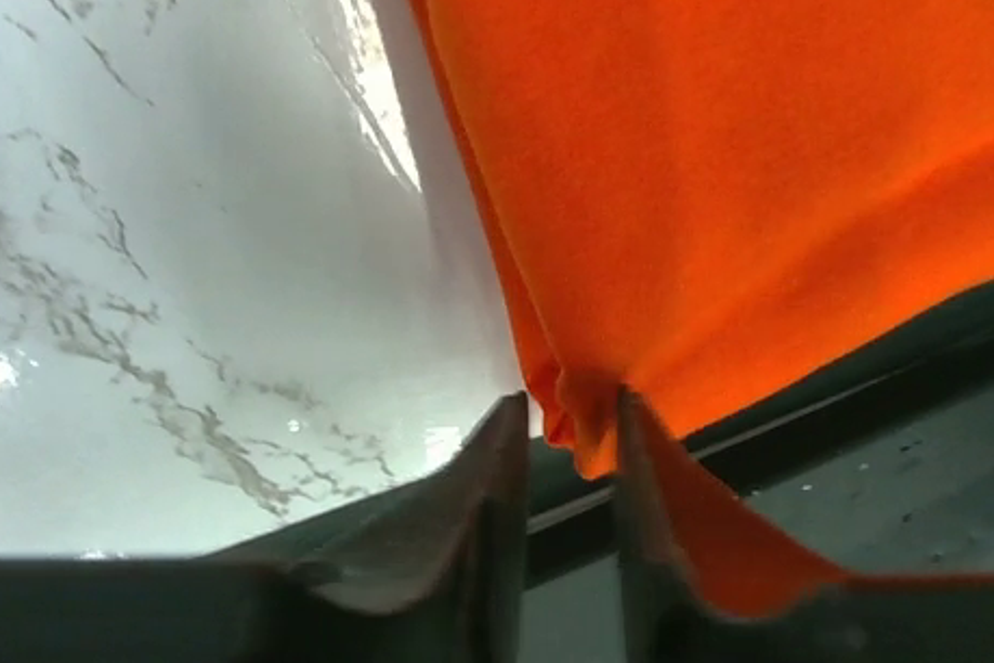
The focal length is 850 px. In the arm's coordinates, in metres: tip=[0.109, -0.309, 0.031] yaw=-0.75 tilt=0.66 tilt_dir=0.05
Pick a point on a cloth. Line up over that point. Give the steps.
Cloth: at (785, 50)
Where the gripper would land: (560, 406)
Offset right in the picture ≈ 0.042 m
Offset up in the picture ≈ 0.059 m
Picture right, in the arm's axes = (cos(yaw), sin(yaw)) = (cos(-0.75), sin(-0.75)) = (0.732, -0.682)
Picture up, in the arm's axes = (-sin(yaw), cos(yaw)) = (0.682, 0.732)
Move = offset right · picture right + offset up · picture up = 0.042 · (0.732, -0.682) + 0.059 · (0.682, 0.732) = (0.071, 0.015) m
New position = tip + move = (0.109, -0.309) + (0.071, 0.015) = (0.180, -0.294) m
Length of the move = √(0.071² + 0.015²) = 0.073 m
Already lined up (within 0.02 m)? 0.073 ≥ 0.02, so no
